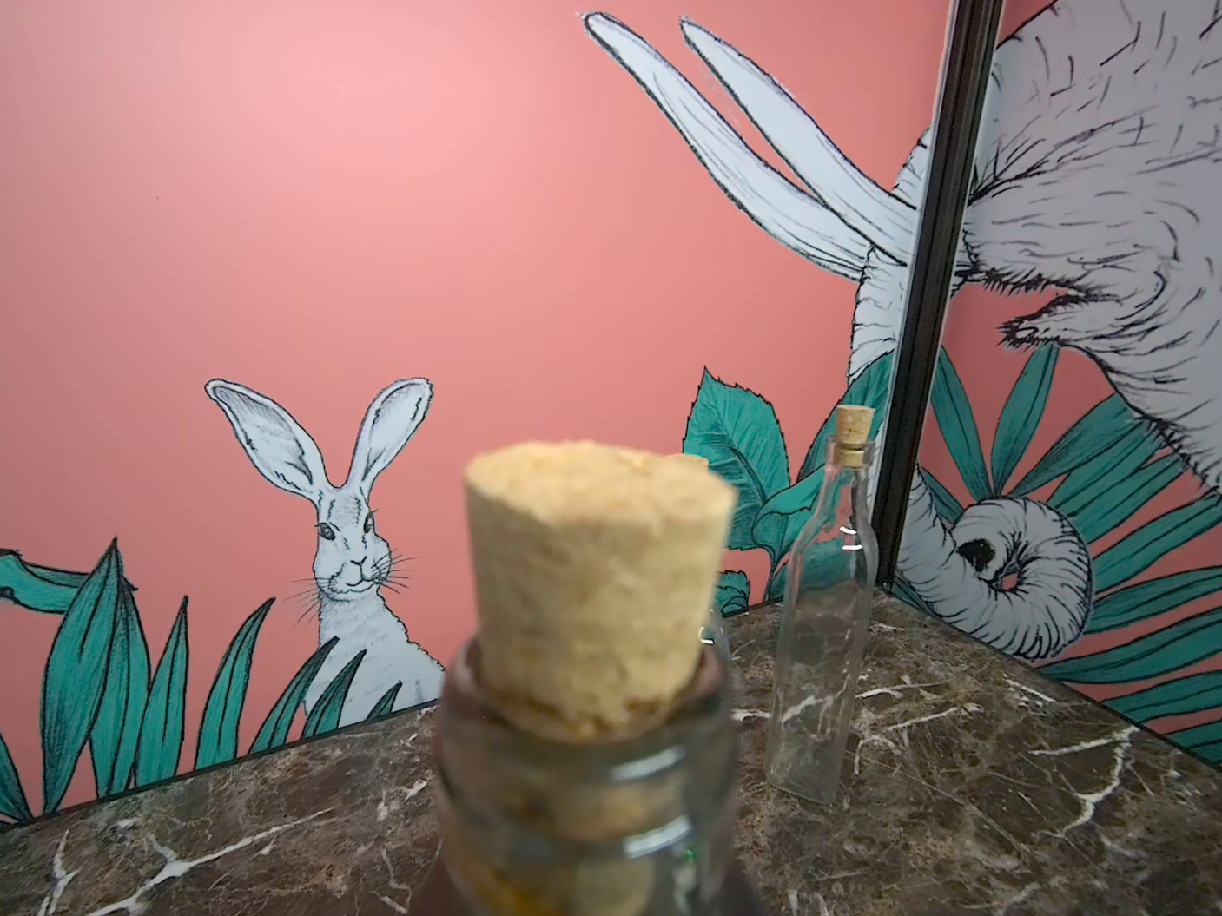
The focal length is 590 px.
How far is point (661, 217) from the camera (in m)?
0.56
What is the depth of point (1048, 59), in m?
0.57
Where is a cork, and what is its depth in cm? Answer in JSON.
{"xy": [855, 418], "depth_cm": 37.3}
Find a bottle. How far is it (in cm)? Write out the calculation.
Pixel: (832, 558)
Edge pixels: (805, 798), (849, 405)
Apparent size = √((849 − 805)² + (798 − 405)²) = 395 px
True size ≈ 27.4 cm
Distance = focal length × true size / apparent size = 590 × 27.4 / 395 = 40.9 cm
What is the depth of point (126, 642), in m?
0.45
